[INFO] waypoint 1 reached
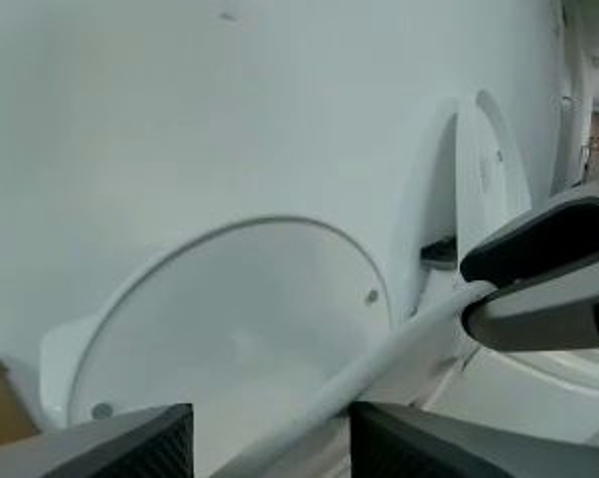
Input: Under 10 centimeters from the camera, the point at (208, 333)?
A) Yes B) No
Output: B
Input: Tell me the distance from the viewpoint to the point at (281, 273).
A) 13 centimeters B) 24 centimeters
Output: B
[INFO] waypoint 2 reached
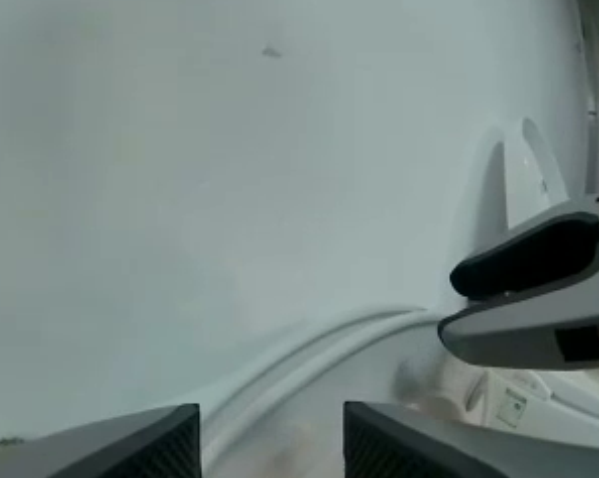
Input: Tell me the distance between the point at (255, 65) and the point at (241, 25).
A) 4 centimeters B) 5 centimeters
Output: B
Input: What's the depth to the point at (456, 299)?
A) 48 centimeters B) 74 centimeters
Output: B
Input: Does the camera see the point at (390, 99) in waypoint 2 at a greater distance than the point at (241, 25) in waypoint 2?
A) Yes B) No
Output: A
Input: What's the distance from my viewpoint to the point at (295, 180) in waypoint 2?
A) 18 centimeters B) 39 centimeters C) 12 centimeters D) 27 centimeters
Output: B
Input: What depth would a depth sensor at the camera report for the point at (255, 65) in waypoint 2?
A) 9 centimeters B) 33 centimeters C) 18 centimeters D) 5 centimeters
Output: B
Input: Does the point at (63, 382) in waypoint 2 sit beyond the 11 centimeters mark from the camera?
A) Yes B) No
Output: A
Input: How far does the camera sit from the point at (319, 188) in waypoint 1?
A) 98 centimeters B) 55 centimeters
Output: B
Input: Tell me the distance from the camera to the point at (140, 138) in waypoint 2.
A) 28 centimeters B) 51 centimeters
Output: A
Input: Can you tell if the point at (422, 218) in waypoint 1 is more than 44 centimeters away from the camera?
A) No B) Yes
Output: B
